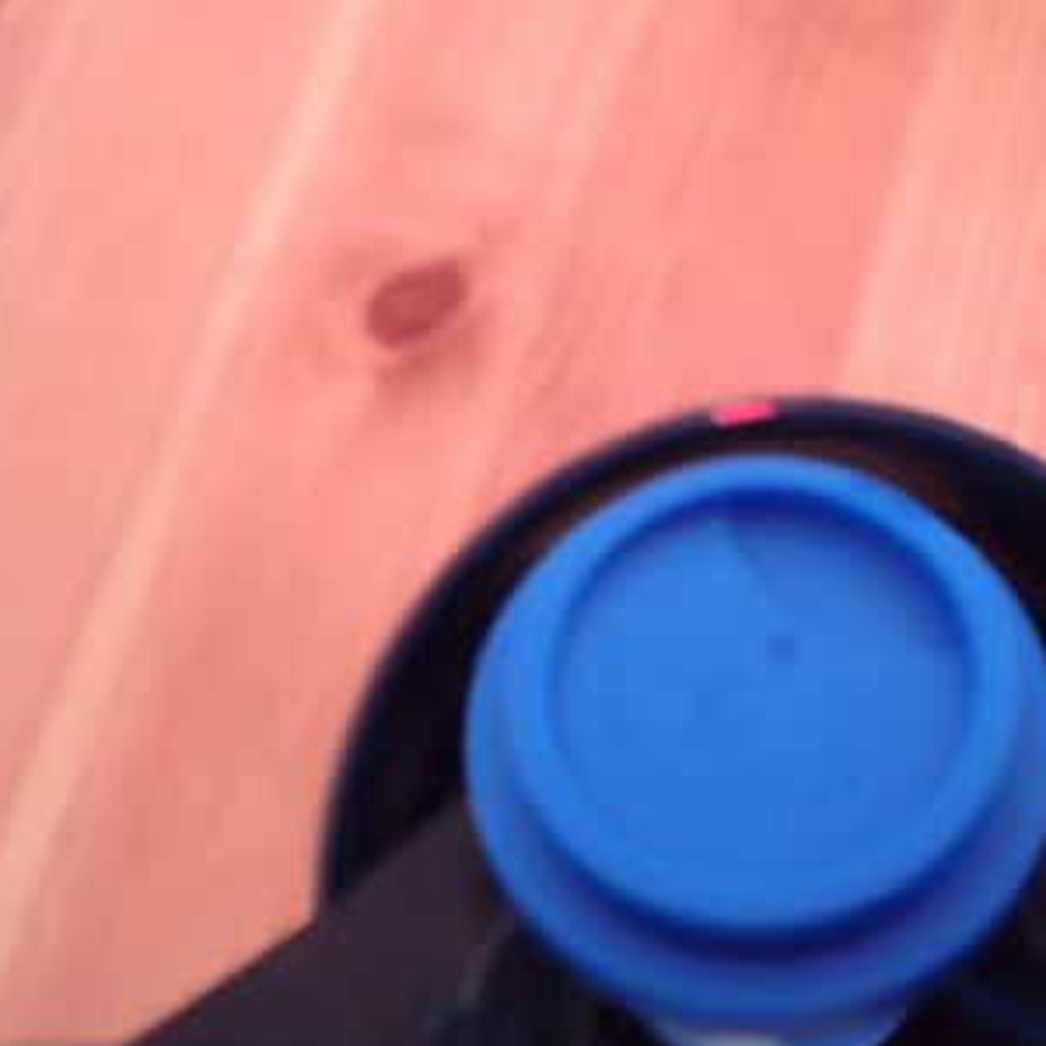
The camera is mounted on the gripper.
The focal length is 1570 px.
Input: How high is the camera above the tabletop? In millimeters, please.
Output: 231 millimetres.
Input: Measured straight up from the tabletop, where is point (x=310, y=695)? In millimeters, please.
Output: 0 millimetres.
